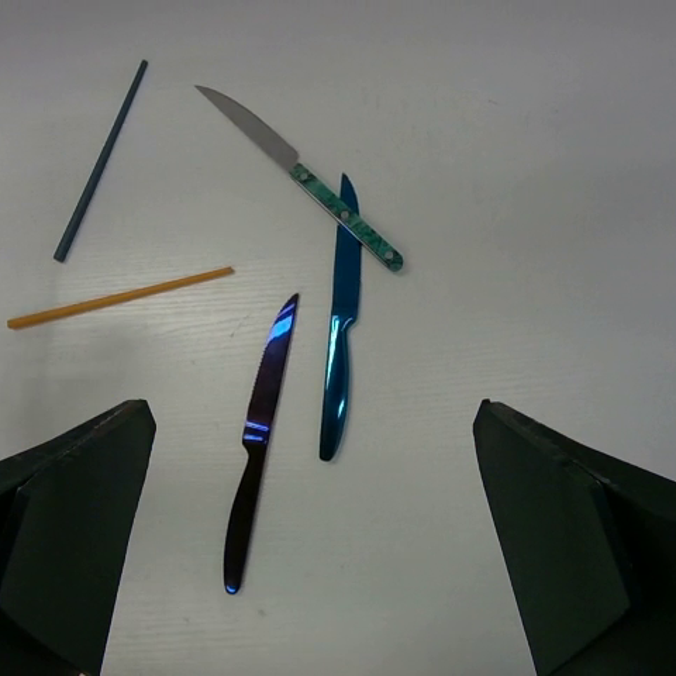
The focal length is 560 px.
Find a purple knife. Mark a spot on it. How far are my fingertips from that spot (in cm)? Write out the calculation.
Where the fingertips would meet: at (309, 413), depth: about 14.9 cm
Purple knife: at (261, 438), depth: about 39.5 cm
Ahead = object depth - fingertip depth = 39.5 - 14.9 = 24.6 cm
Right of the fingertips: about -3.4 cm
Down from the fingertips: about 5.3 cm
Distance = sqrt(ahead^2 + right^2 + down^2) = sqrt(24.6^2 + (-3.4)^2 + 5.3^2) = 25.4 cm
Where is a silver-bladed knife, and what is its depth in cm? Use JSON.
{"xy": [302, 175], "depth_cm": 42.0}
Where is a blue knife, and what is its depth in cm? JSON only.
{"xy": [342, 331], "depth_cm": 40.0}
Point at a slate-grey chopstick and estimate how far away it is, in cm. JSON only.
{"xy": [100, 161], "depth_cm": 45.5}
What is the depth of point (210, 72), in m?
0.459
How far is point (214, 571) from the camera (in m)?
0.385
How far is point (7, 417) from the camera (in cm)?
42.9
